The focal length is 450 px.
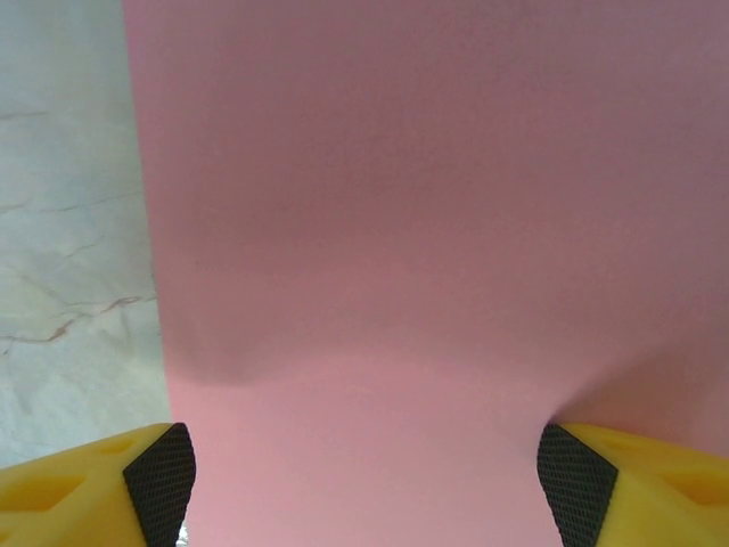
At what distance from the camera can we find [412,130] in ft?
0.22

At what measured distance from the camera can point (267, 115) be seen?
70 millimetres

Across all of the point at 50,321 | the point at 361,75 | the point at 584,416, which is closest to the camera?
the point at 361,75

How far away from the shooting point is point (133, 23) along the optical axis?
67 millimetres

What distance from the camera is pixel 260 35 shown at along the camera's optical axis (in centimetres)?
6.4

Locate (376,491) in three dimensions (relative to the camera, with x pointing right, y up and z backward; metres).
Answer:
(0.004, -0.053, -0.109)

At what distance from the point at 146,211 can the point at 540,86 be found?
0.07 meters

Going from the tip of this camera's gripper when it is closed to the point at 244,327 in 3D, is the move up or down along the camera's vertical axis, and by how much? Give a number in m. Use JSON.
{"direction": "up", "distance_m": 0.024}

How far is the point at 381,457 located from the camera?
103 mm

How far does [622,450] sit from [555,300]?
2.7 centimetres

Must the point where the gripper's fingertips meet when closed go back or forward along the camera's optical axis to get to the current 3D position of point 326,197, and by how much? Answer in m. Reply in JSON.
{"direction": "back", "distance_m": 0.018}

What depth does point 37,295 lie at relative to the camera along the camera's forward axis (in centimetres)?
10.3

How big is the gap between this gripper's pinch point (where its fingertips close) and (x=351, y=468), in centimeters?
1.8

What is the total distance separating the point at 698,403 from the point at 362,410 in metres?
0.06

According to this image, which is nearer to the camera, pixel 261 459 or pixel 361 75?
pixel 361 75

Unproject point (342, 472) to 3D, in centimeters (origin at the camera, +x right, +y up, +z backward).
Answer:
(-0.4, -4.8, -10.8)

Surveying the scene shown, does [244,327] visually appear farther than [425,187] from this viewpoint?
Yes

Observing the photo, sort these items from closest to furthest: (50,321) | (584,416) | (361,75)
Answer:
1. (361,75)
2. (584,416)
3. (50,321)

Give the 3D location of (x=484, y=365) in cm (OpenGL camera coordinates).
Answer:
(2.4, -1.7, -8.4)

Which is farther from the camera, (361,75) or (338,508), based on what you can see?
(338,508)

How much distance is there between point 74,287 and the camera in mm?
98

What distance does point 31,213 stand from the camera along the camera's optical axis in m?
0.09

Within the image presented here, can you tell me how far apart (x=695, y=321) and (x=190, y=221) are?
0.09m

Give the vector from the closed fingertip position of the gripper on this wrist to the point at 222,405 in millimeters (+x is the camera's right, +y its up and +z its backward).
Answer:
(-34, 4, -13)

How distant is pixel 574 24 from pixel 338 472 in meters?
0.10

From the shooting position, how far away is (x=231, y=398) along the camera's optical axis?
104 millimetres

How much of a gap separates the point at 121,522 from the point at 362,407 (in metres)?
0.05
